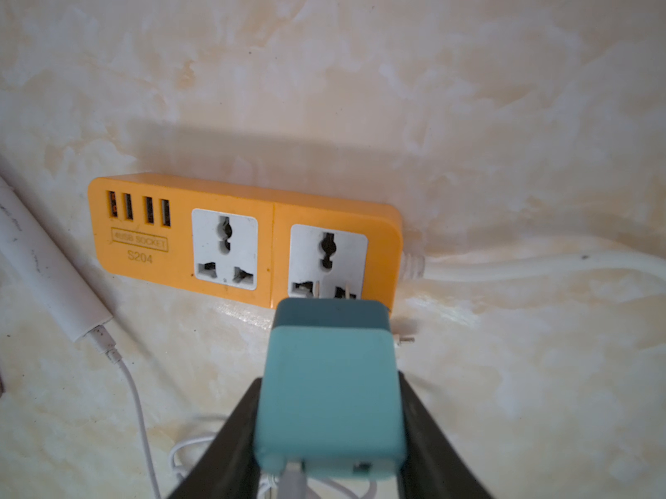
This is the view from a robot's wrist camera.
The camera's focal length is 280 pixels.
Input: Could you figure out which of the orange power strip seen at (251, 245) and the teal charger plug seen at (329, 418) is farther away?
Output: The orange power strip is further away.
